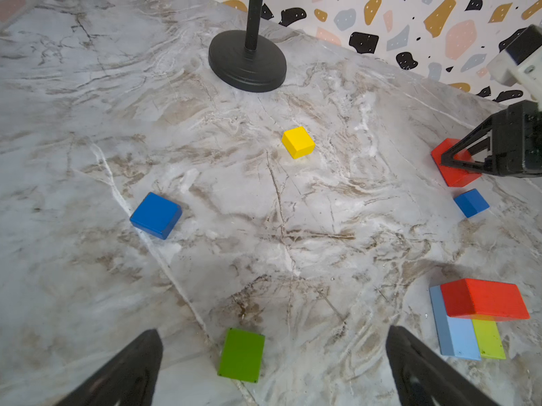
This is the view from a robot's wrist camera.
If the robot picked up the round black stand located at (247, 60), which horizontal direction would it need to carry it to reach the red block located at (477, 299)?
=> right
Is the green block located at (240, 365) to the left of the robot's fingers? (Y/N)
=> Y
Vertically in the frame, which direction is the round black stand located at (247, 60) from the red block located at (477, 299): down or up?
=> up
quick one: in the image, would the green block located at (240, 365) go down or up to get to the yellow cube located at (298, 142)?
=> up
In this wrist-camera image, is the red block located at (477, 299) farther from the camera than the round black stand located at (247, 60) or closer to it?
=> closer
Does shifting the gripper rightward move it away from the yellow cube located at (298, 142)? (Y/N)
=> N
